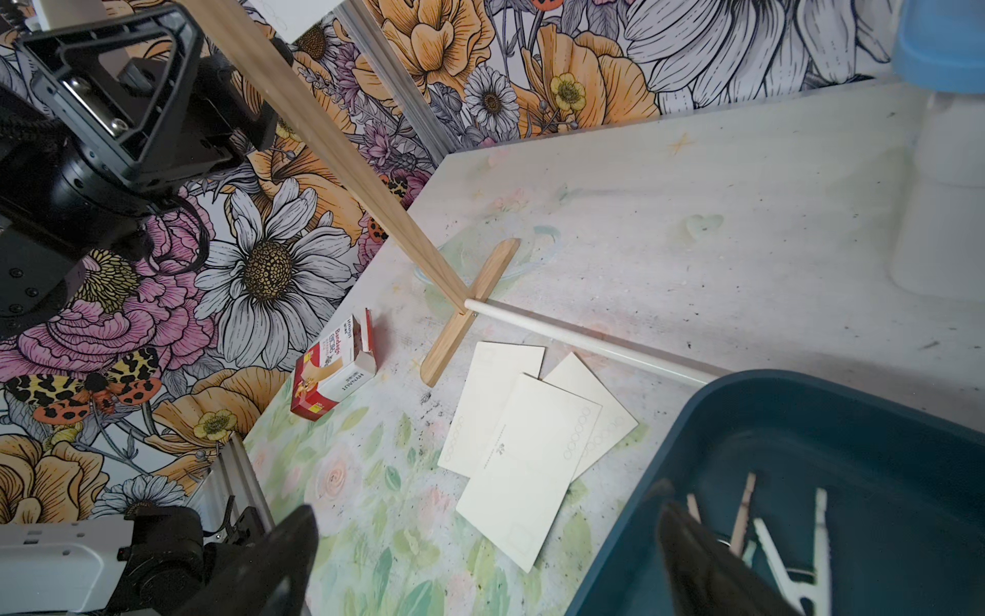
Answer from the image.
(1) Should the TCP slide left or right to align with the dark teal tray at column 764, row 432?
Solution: right
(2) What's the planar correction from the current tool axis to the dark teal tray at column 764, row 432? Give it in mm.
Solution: 194 mm to the right, 83 mm down
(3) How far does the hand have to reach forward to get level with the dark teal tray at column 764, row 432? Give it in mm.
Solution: around 121 mm
